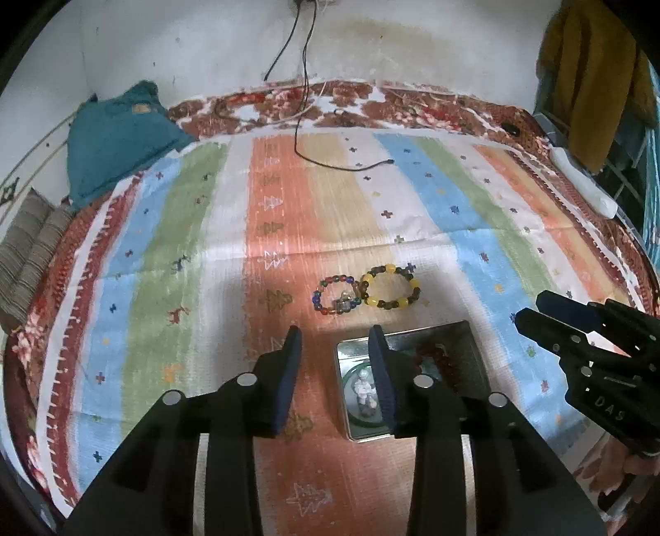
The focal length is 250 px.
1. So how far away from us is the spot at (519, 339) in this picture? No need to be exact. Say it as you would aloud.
Twenty-eight centimetres.
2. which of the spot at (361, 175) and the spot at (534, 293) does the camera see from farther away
The spot at (361, 175).
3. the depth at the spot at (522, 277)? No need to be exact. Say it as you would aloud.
Thirty-six centimetres.
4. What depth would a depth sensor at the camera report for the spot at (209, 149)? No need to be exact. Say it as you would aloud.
Fifty-three centimetres.
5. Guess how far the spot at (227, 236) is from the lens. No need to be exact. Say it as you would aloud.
Thirty-seven centimetres.
